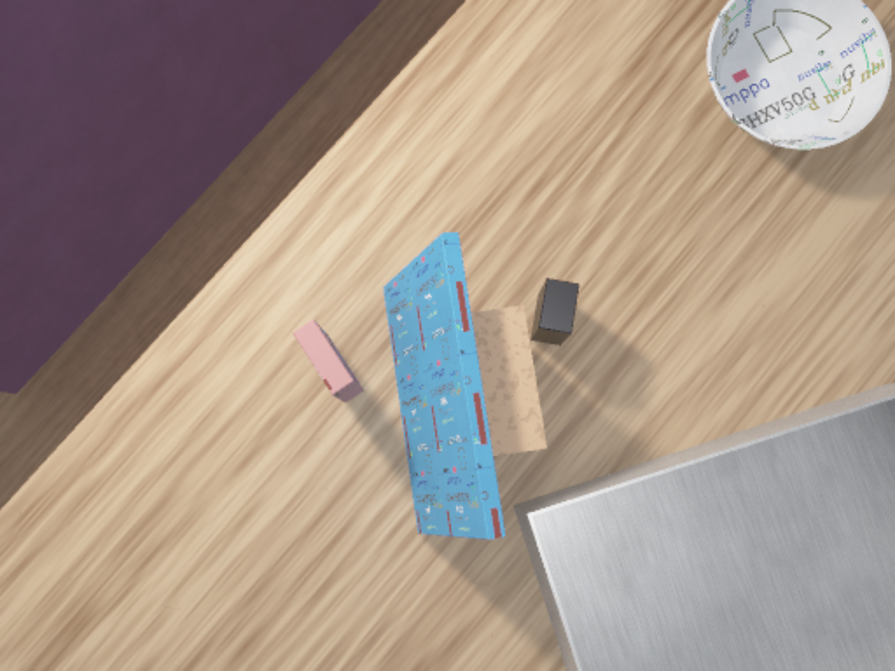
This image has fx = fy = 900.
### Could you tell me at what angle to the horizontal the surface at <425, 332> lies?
roughly 71 degrees

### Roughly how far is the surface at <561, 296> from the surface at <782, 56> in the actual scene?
roughly 263 mm

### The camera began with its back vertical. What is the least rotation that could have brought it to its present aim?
roughly 82 degrees

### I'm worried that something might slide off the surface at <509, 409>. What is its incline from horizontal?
roughly 0 degrees

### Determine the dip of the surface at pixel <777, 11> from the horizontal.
roughly 62 degrees

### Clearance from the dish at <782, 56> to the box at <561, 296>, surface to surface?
roughly 163 mm

